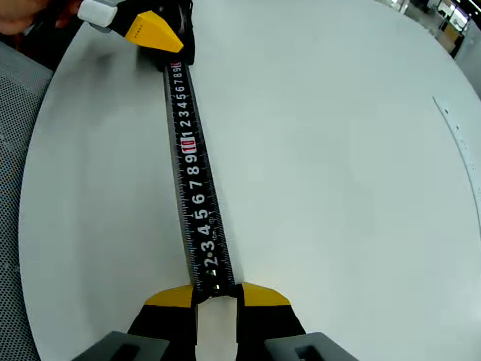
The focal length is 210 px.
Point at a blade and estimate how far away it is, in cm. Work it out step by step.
Pixel: (193, 206)
Edges: (176, 184), (212, 177)
Apparent size = √((212 − 176)² + (184 − 177)²) = 37 px
True size ≈ 2.2 cm
Depth = focal length × true size ÷ apparent size = 210 × 2.2 ÷ 37 = 12.5 cm
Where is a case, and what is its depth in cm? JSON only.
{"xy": [169, 10], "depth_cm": 14.2}
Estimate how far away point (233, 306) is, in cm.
11.9
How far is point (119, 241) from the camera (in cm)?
13.6
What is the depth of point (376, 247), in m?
0.124
